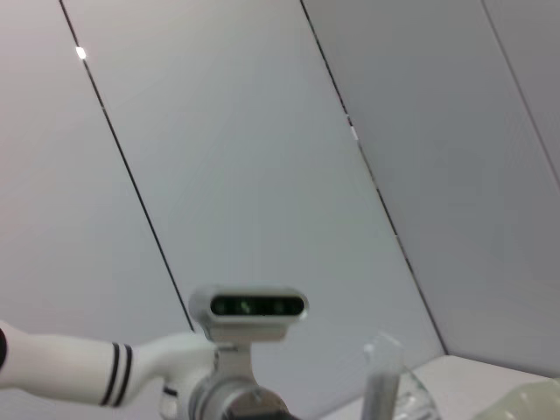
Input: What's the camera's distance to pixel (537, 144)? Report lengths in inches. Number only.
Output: 23.6
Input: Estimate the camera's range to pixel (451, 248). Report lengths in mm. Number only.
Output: 828
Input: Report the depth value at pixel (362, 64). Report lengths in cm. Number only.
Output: 86.6
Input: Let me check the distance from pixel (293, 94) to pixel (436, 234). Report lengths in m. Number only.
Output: 0.346
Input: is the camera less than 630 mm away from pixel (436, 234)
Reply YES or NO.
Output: NO.
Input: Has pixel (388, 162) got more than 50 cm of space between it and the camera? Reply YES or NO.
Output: YES.
